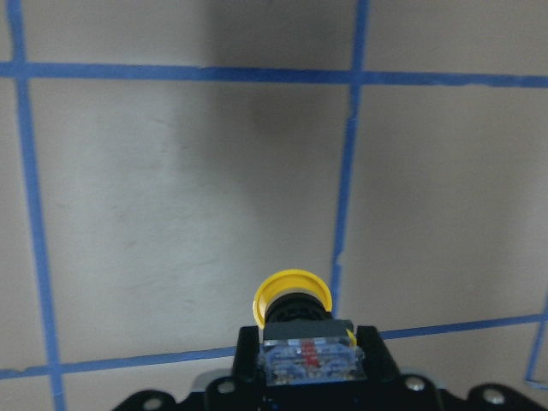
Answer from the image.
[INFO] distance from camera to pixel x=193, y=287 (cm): 34
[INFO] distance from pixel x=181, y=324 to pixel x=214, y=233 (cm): 9
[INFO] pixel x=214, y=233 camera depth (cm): 33
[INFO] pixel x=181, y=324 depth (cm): 35
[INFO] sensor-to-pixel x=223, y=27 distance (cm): 29
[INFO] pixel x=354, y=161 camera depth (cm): 34
